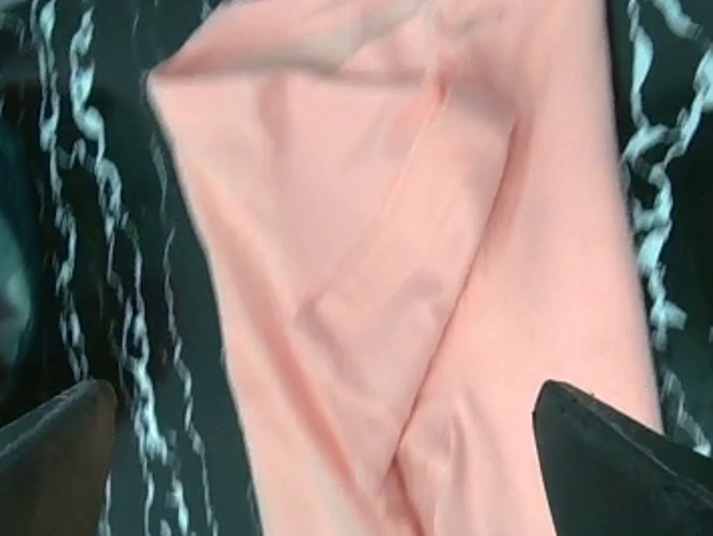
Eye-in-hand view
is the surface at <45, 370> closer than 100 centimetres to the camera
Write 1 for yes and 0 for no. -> 1
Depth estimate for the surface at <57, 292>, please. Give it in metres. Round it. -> Roughly 0.54 metres
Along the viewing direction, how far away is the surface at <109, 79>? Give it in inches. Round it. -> Roughly 20 inches
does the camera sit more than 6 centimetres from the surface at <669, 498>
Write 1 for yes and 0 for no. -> 1
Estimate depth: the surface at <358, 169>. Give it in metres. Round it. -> Roughly 0.39 metres
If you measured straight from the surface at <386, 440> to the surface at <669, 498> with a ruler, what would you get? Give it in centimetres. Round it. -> Roughly 31 centimetres
